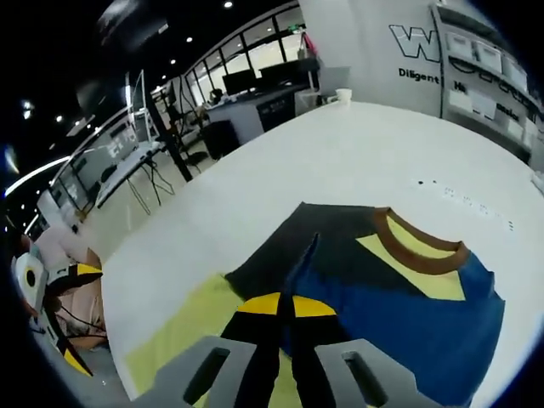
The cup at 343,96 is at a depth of 23.7in.
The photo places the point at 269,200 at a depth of 11.7in.
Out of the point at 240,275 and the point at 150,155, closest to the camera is the point at 240,275.
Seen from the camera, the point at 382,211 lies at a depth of 8.5in.
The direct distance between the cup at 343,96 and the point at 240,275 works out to 29.6in.
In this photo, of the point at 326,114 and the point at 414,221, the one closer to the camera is the point at 414,221.
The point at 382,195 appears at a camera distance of 9.6in.
